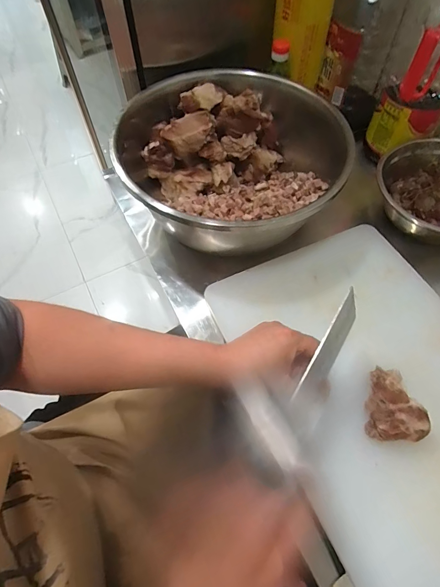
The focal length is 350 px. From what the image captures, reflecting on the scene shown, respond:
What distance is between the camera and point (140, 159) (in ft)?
1.982

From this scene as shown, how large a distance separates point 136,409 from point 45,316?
8.89 inches

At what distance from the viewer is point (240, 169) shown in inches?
25.13

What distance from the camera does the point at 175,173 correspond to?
60.0 centimetres

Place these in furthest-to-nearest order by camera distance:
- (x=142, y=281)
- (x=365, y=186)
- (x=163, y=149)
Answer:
1. (x=142, y=281)
2. (x=365, y=186)
3. (x=163, y=149)

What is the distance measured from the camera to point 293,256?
0.539m

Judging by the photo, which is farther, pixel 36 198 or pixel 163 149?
pixel 36 198

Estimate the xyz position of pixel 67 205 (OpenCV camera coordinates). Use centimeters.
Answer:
(-96.4, -55.5, 220.1)

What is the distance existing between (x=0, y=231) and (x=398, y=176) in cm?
236.4

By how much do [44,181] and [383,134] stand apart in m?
1.960

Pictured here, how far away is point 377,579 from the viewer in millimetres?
342

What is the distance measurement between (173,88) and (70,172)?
1.781 meters

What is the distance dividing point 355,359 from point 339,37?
516 millimetres

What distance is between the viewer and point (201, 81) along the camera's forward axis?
58.8cm

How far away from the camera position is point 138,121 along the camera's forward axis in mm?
619

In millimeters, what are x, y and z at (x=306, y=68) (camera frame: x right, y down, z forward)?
(151, -395, 611)

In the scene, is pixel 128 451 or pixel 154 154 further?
pixel 154 154

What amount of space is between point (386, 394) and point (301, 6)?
1.834ft

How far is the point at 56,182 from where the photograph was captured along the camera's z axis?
2120 mm

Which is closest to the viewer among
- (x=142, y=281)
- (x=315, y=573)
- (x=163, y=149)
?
(x=315, y=573)

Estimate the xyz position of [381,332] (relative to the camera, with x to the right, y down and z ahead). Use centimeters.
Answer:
(21.5, 5.2, 46.5)

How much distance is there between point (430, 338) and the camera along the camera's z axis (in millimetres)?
461

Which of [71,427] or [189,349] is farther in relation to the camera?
[71,427]
